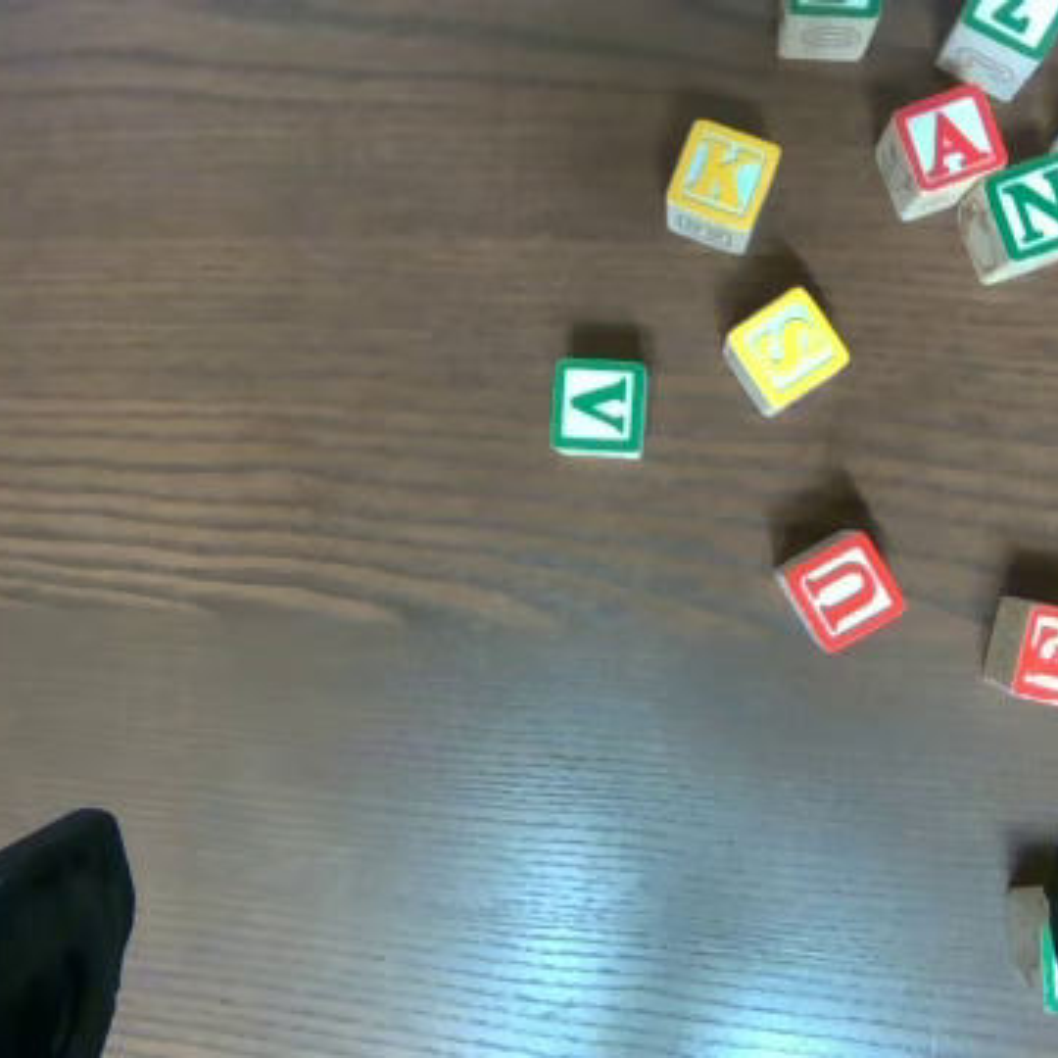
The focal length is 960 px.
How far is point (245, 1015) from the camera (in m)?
0.363
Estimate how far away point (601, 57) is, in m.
0.348
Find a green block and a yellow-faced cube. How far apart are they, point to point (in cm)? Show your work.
Green block: pixel (603, 386), depth ≈ 31.8 cm
Yellow-faced cube: pixel (786, 351), depth ≈ 31.3 cm
Offset in the image plane ≈ 6.0 cm
Depth offset = 31.8 - 31.3 = 0.5 cm
Distance = sqrt(offset in the image plane^2 + depth offset^2) = sqrt(6.0^2 + 0.5^2) = 6.0 cm
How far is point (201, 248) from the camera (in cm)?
36.3
